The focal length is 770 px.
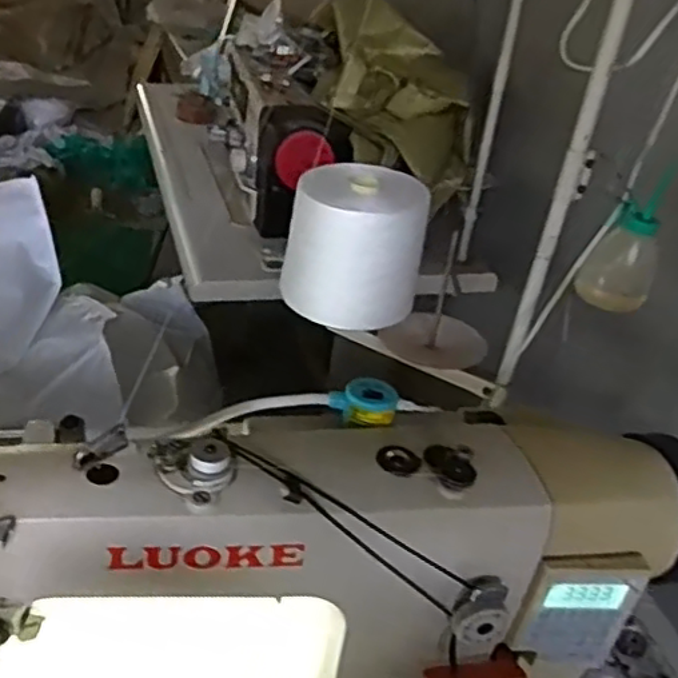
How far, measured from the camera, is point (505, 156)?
1451 mm

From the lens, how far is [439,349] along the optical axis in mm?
977

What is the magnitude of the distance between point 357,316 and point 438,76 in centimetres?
61.2

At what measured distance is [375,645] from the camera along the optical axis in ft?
1.844

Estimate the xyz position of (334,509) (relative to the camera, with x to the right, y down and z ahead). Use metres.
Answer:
(-0.004, 0.111, 0.499)

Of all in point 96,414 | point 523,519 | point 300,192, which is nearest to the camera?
point 523,519

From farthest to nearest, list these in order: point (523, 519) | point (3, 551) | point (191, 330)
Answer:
point (191, 330)
point (523, 519)
point (3, 551)

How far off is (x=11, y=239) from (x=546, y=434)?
1.250 metres

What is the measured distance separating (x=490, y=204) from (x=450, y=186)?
0.411 feet

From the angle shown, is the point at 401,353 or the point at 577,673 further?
the point at 401,353

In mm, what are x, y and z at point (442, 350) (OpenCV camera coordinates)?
(124, 16, 975)

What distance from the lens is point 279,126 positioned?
1.309 meters

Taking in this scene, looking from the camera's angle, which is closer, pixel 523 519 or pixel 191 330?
pixel 523 519

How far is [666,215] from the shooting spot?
1265mm

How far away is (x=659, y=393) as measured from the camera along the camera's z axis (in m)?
1.115

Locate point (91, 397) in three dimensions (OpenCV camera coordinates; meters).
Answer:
(-0.421, 0.099, 1.256)

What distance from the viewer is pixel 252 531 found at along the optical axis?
476mm

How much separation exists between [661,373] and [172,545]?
865 mm

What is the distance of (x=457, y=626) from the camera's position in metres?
0.548

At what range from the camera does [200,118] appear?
1927 millimetres

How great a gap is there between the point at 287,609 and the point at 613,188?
514 millimetres

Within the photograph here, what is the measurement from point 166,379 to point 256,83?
0.587 meters

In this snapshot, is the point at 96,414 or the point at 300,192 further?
the point at 96,414
